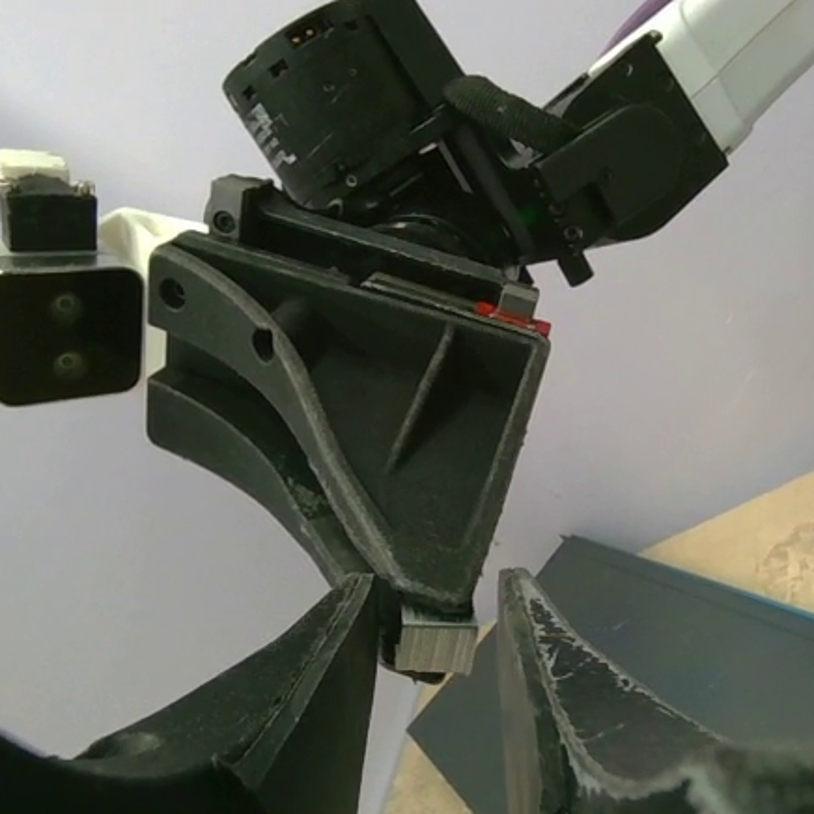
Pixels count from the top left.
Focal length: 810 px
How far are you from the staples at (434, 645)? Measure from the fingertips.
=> Roughly 1.2 centimetres.
